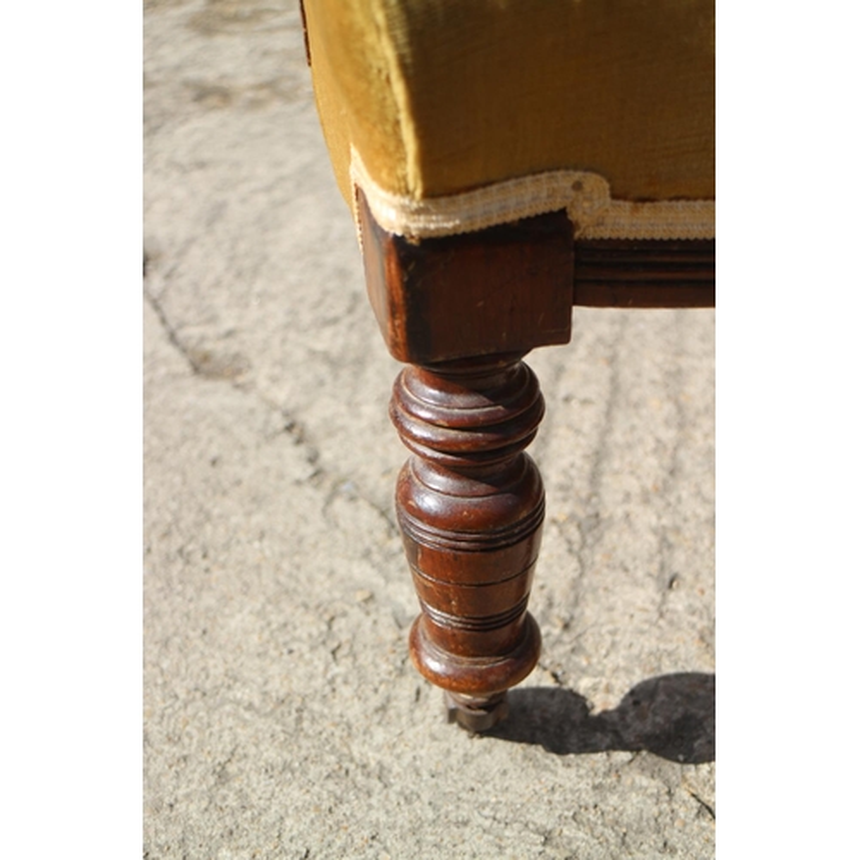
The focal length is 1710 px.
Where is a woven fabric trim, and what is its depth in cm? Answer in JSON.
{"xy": [535, 202], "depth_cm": 60.3}
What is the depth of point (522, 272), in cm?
61.6
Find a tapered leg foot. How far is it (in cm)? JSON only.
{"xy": [472, 527], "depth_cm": 69.5}
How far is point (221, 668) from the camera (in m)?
0.878
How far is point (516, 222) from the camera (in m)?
0.604
